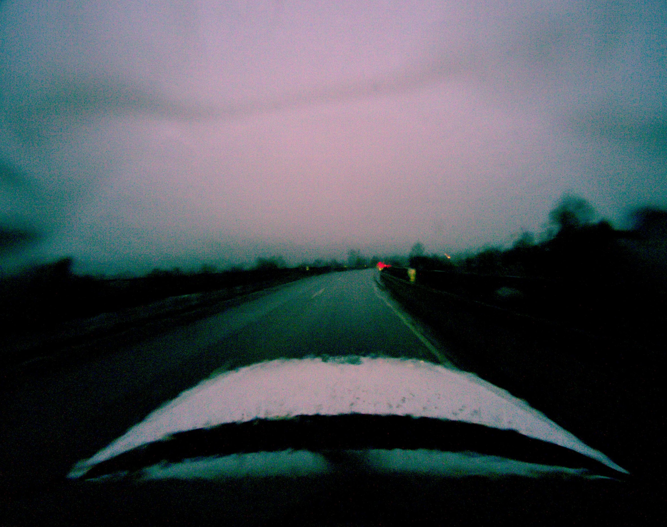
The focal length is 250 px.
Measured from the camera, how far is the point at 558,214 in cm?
2177

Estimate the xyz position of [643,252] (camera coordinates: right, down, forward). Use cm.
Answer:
(411, -13, 335)

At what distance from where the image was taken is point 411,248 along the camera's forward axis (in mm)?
10481

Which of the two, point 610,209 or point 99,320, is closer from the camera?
point 99,320

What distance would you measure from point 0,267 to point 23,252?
26416mm

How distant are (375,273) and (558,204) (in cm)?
1757

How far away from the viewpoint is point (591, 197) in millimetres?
19866

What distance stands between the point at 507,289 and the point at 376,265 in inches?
907

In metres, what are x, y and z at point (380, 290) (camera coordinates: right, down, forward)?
(2.50, 1.62, 14.56)

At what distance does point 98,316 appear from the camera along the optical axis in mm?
7146

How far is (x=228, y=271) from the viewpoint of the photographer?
1498cm

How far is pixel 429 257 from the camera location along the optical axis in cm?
1034

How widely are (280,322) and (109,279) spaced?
567cm

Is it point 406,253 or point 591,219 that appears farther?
point 591,219

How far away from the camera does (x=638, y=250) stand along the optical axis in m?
3.39

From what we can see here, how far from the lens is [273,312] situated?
788 centimetres

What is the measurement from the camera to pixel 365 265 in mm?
77932

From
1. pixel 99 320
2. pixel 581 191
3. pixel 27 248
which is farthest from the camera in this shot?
pixel 27 248

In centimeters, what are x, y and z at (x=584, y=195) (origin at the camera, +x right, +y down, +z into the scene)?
(2008, -536, 2032)

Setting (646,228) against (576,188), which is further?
(576,188)

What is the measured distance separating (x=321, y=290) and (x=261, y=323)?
7.72 m

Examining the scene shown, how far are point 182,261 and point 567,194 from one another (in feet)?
91.2

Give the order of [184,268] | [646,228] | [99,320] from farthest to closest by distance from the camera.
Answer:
[184,268] → [99,320] → [646,228]
